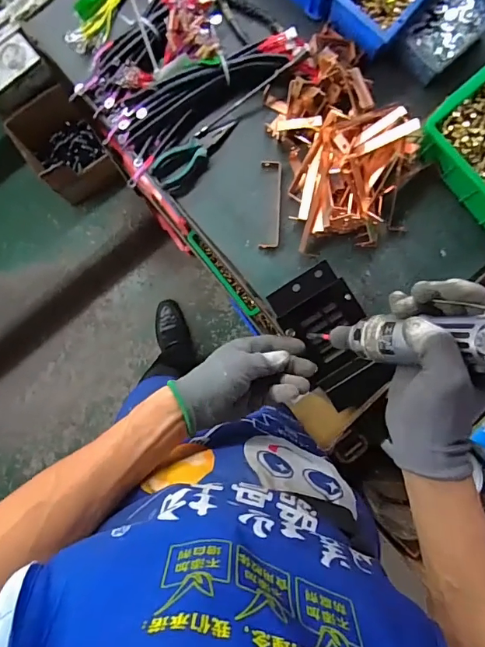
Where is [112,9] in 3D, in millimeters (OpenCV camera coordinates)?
(-199, -479, 682)

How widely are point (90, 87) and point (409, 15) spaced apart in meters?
0.473

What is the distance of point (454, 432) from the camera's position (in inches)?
12.68

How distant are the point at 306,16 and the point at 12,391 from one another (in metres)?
1.291

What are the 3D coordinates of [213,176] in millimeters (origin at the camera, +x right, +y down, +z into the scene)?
(-46, -229, 698)

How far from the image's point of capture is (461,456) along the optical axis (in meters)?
0.325

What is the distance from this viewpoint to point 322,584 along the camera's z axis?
11.37 inches

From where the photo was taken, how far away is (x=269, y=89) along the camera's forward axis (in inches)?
26.60

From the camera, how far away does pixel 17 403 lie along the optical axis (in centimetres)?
139.6

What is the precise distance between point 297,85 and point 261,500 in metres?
0.559

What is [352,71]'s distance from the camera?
658 mm

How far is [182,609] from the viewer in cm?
22.9

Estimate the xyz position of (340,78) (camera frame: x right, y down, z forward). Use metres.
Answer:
(0.145, -0.363, 0.660)

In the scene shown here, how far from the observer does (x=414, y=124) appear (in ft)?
1.979

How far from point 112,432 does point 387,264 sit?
482 mm

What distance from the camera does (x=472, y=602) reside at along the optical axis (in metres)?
0.331

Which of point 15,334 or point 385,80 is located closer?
point 385,80

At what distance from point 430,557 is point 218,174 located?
0.574 m

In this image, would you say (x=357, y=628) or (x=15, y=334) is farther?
(x=15, y=334)

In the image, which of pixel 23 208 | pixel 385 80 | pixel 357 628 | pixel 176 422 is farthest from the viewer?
pixel 23 208

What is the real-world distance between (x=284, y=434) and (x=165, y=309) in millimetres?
899

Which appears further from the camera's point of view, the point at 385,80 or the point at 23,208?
the point at 23,208

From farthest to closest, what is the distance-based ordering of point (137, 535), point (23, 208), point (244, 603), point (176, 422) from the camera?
point (23, 208) → point (176, 422) → point (137, 535) → point (244, 603)
